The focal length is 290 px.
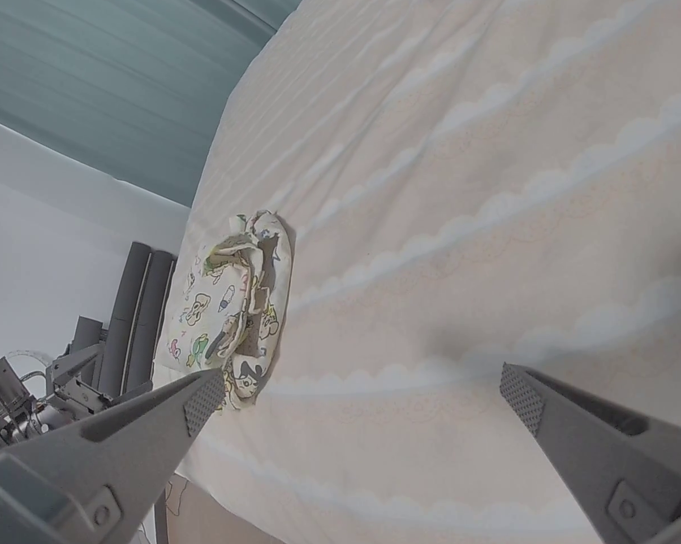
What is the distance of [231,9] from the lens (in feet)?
3.348

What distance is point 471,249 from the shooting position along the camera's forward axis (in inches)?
6.09

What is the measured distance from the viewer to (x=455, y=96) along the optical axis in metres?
0.181

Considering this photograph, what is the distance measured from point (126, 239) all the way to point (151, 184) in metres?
0.480

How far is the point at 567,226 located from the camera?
11.6cm

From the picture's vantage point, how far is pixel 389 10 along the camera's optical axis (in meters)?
0.299

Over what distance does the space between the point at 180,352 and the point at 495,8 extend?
1.710 feet

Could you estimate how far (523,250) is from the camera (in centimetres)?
13.2

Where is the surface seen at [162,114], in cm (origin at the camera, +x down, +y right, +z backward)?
(-95.9, -115.8, -152.5)

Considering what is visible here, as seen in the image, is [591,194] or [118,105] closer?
[591,194]

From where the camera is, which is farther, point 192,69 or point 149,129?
point 149,129

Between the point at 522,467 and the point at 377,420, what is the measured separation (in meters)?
0.087

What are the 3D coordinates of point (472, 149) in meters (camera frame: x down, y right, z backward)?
(-0.077, 0.085, -0.166)

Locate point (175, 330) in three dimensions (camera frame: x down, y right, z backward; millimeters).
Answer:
(91, -240, -399)

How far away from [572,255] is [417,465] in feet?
0.437

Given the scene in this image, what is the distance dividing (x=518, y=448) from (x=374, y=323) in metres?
0.113

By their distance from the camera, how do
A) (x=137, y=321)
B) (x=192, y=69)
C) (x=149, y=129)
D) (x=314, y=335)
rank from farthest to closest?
(x=137, y=321), (x=149, y=129), (x=192, y=69), (x=314, y=335)

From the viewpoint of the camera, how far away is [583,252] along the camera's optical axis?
4.26 inches

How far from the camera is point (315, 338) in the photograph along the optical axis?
0.237 m

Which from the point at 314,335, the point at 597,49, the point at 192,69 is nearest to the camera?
the point at 597,49

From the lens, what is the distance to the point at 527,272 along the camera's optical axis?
128 millimetres

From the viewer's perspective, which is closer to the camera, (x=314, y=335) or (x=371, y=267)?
(x=371, y=267)

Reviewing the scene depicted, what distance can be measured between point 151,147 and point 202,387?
2.276 metres
